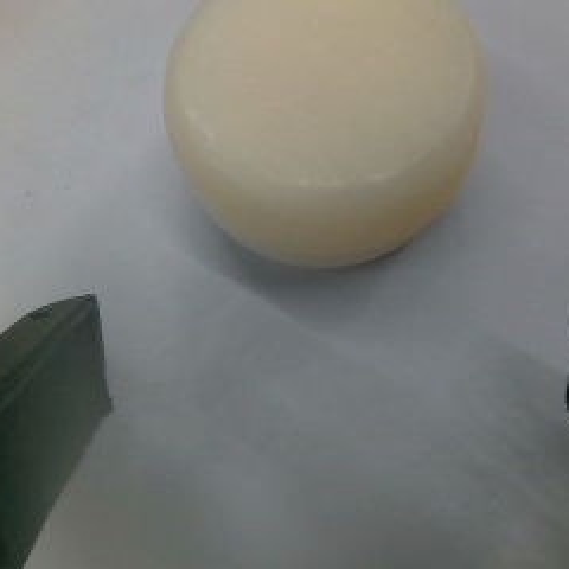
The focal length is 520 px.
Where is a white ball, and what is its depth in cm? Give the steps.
Location: (325, 88)
Edges: (169, 133), (477, 133)
Size in the image = 477 - 169 = 308 px
Real size ~ 5.9 cm
Depth = focal length * real size / size in the image = 520 * 5.9 / 308 = 10.0 cm
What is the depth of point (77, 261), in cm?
13.0
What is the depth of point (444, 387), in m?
0.12
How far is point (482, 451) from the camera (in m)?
0.11
